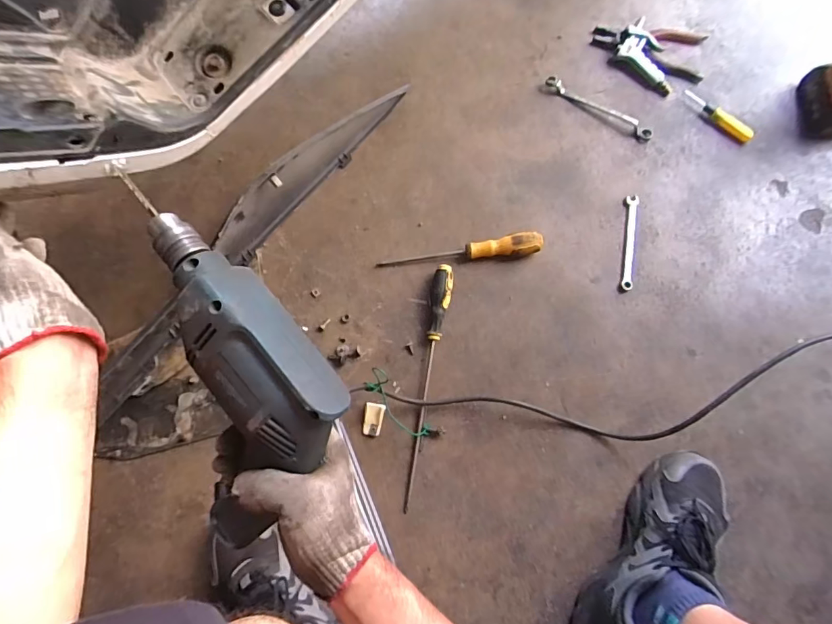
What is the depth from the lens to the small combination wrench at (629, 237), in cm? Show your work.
Edge pixels: (632, 195), (626, 291)
Physical size across the line of sight ≈ 15.0 cm
Apparent size = √((632 − 626)² + (291 − 195)²) = 96 px
Focal length ≈ 450 px
Depth = focal length × physical size ÷ apparent size = 450 × 15.0 ÷ 96 = 70.3 cm
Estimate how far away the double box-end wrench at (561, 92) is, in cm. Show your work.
Edge pixels: (544, 80), (652, 137)
Physical size across the line of sight ≈ 20.6 cm
Apparent size = √((652 − 544)² + (137 − 80)²) = 122 px
Depth = focal length × physical size ÷ apparent size = 450 × 20.6 ÷ 122 = 76.0 cm
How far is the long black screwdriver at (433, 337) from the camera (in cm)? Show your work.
Edge pixels: (445, 263), (404, 512)
Physical size across the line of sight ≈ 35.2 cm
Apparent size = √((445 − 404)² + (512 − 263)²) = 252 px
Depth = focal length × physical size ÷ apparent size = 450 × 35.2 ÷ 252 = 62.9 cm
